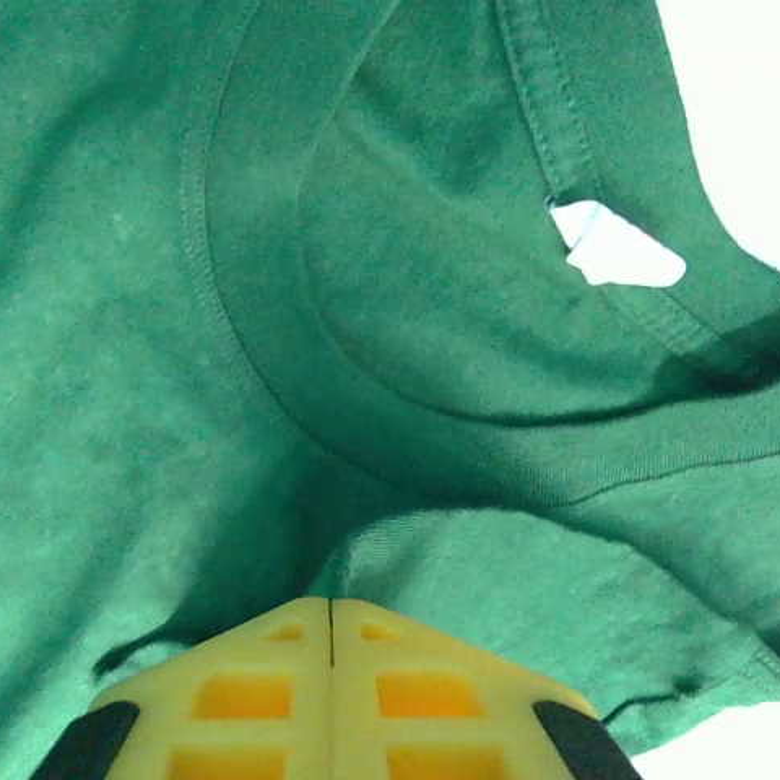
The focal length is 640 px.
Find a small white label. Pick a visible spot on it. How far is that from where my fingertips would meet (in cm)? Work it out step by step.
Where the fingertips would meet: at (333, 632), depth: about 9.3 cm
Small white label: at (611, 252), depth: about 14.8 cm
Ahead = object depth - fingertip depth = 14.8 - 9.3 = 5.5 cm
Right of the fingertips: about 6.6 cm
Down from the fingertips: about -6.8 cm
Straight-line distance = sqrt(ahead^2 + right^2 + down^2) = sqrt(5.5^2 + 6.6^2 + (-6.8)^2) = 11.0 cm
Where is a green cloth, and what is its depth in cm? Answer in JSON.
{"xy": [200, 324], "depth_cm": 16.1}
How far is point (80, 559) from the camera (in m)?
0.180
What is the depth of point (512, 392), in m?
0.170
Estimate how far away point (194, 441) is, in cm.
17.1
